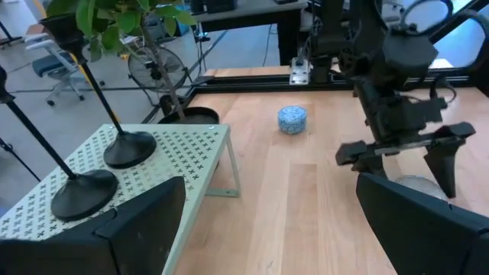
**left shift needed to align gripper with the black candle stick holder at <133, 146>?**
Yep.

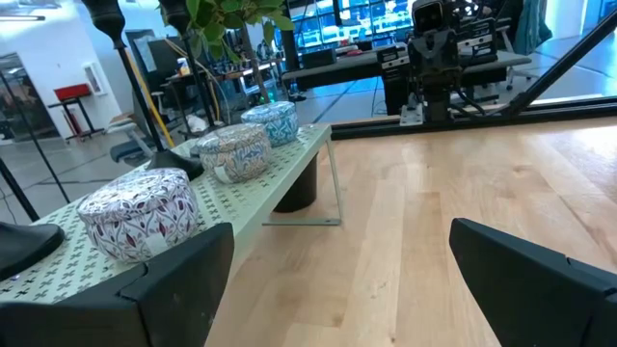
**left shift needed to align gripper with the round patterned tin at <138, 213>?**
Yep.

